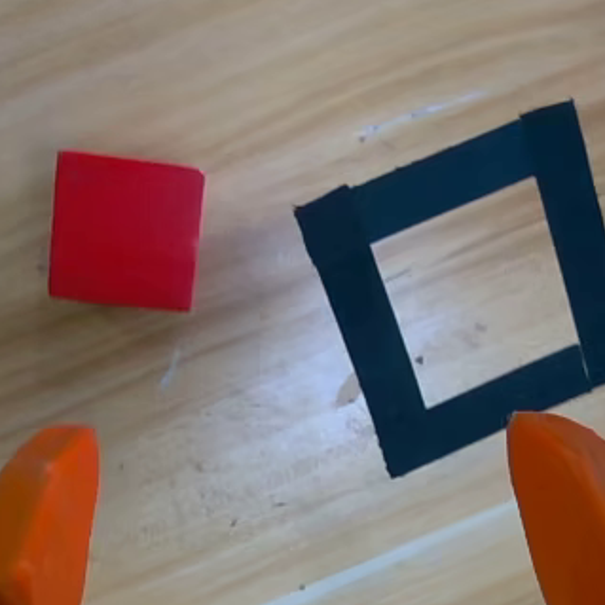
What's the grasp width for the red cube in mm?
=> 40
How far is the red cube from me, looking through this camera in mm?
=> 204
